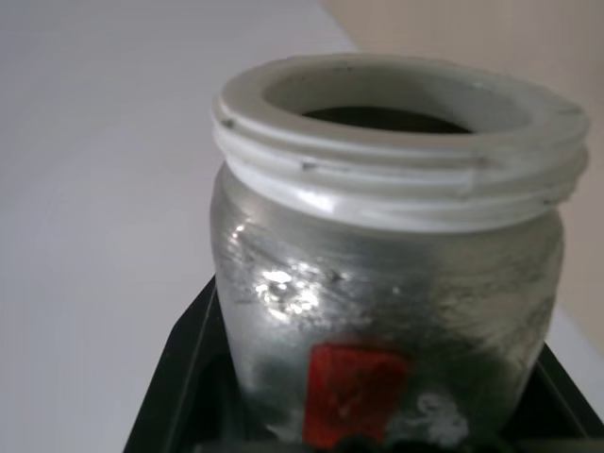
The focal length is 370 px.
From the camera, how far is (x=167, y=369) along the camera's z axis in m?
0.060

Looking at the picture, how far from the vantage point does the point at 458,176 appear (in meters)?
0.073

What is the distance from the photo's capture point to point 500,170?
8.2cm

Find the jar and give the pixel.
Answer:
[388,283]

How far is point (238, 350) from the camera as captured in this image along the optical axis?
0.199 ft

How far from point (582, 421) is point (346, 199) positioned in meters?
0.055

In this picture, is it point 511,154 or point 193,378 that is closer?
point 193,378

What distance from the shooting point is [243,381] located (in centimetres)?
6.2

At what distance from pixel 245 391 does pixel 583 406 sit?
0.058 meters

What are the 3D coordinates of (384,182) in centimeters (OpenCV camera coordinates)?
(1.6, -0.9, 7.2)

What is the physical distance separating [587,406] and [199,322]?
0.226ft

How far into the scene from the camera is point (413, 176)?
7.2 cm

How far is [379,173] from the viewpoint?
72 millimetres

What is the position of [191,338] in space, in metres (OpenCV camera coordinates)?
(-0.019, 0.019, 0.064)

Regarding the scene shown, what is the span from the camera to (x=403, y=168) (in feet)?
0.235
